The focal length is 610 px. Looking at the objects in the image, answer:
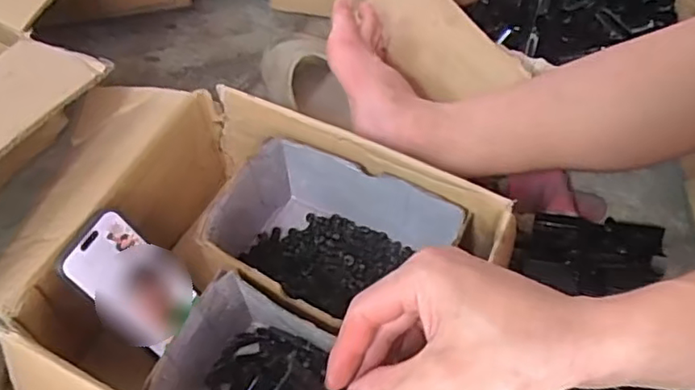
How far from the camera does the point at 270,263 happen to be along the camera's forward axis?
2.042 feet

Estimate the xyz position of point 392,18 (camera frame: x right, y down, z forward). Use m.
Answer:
(0.053, -0.209, 0.727)

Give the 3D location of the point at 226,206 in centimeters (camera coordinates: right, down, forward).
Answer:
(-11.2, 1.1, 57.0)

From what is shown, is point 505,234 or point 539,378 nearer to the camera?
point 539,378

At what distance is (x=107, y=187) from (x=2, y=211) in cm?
26.6

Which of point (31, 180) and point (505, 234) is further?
point (31, 180)

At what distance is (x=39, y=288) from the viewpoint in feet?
1.585

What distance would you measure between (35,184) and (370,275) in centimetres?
43.0

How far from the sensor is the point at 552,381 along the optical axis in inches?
11.09

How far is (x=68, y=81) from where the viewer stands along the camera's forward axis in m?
0.573

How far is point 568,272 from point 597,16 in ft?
1.155

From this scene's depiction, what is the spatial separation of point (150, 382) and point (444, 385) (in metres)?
0.265

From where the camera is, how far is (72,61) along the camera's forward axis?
1.981 ft

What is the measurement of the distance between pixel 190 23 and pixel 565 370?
767mm

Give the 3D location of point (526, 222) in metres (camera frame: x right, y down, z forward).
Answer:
(0.190, 0.030, 0.650)

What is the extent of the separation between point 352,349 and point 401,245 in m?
0.308

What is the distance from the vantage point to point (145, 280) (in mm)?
546

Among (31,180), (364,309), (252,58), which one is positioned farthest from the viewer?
(252,58)

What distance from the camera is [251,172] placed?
58.4cm

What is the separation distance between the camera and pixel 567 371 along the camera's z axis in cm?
28.1

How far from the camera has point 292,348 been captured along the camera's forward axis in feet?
1.835

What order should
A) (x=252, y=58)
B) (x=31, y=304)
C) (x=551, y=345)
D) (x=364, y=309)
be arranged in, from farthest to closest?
(x=252, y=58), (x=31, y=304), (x=364, y=309), (x=551, y=345)

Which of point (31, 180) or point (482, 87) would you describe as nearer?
point (482, 87)
